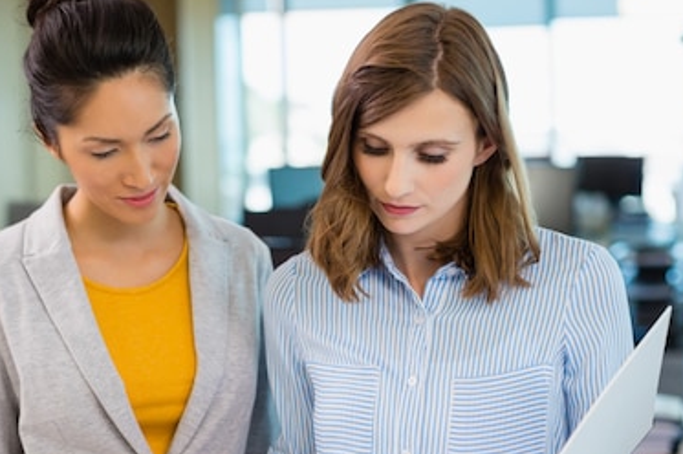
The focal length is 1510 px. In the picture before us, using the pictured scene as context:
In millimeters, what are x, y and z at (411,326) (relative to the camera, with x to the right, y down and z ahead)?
(80, 114, 1724)

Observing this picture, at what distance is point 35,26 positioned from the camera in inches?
77.2

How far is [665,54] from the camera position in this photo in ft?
37.6

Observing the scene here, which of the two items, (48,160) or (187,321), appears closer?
(187,321)

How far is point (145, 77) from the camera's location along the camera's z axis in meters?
1.87

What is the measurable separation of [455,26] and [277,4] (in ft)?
32.7

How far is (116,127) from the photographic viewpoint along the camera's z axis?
1.83 meters

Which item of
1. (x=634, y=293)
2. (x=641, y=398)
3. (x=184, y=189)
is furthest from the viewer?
(x=184, y=189)

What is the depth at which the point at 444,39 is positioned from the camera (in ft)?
5.58

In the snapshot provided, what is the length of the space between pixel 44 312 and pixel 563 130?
10.2 meters

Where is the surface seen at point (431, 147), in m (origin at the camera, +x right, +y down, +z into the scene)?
(0.10, -0.09, 1.68)

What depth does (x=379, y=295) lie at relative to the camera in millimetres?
1764

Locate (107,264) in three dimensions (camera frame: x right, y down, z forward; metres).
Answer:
(-0.30, 0.05, 1.93)

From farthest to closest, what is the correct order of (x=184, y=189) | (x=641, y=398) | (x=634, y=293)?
(x=184, y=189), (x=634, y=293), (x=641, y=398)

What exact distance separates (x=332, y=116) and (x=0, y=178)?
736 centimetres

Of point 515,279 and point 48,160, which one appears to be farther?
point 48,160

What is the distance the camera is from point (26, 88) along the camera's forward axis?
6.54 ft

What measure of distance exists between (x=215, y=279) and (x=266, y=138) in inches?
380

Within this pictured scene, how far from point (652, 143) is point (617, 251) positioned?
126 inches

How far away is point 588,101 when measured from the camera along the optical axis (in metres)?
11.7

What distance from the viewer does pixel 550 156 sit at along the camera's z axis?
453 inches

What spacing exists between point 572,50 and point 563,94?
36 centimetres

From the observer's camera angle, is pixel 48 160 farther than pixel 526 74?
No
